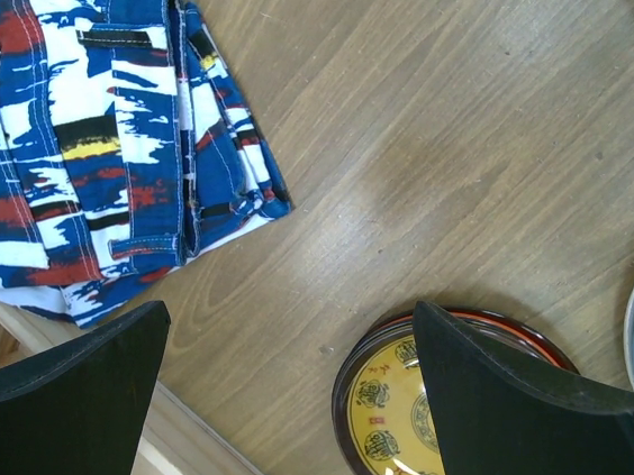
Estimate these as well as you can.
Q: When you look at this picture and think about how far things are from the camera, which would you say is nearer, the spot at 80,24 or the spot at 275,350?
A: The spot at 80,24 is the nearer one.
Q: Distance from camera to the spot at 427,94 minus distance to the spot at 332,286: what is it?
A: -48 millimetres, approximately.
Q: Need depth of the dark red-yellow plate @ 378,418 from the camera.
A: 298 millimetres, roughly.
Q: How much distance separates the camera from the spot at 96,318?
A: Approximately 354 millimetres.
